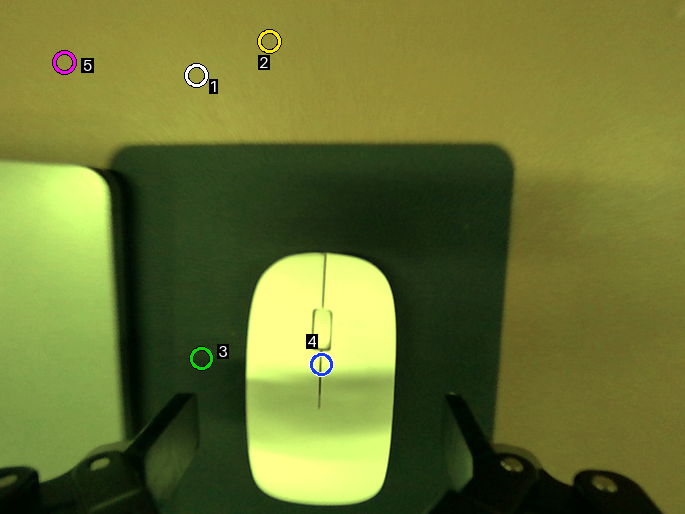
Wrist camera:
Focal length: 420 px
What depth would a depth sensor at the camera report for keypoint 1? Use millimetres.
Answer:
162 millimeters
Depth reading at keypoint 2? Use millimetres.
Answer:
159 millimeters
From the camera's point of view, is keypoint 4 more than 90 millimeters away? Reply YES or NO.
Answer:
YES
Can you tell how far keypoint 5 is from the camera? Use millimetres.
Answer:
161 millimeters
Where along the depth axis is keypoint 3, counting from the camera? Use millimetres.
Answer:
183 millimeters
